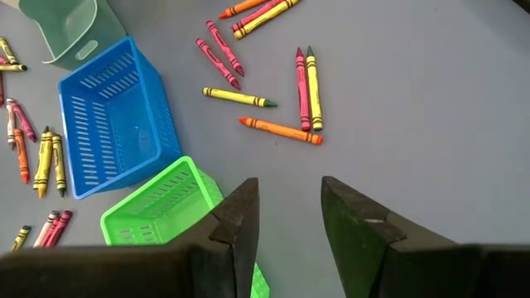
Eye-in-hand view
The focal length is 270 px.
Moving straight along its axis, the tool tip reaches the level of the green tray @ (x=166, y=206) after 15.5 cm.
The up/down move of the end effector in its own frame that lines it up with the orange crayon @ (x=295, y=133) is 2.3 cm down.
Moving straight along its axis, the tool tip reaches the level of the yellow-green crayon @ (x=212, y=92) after 21.1 cm.
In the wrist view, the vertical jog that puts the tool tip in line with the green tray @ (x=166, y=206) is 10.6 cm down.
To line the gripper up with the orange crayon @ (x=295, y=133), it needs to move 2.0 cm right.
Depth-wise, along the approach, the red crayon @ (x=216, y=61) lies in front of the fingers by 23.1 cm.
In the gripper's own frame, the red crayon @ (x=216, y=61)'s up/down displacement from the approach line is 4.1 cm up.
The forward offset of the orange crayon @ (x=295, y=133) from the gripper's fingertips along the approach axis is 15.7 cm.
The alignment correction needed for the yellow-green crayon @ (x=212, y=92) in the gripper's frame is 6.9 cm left and 0.8 cm up.
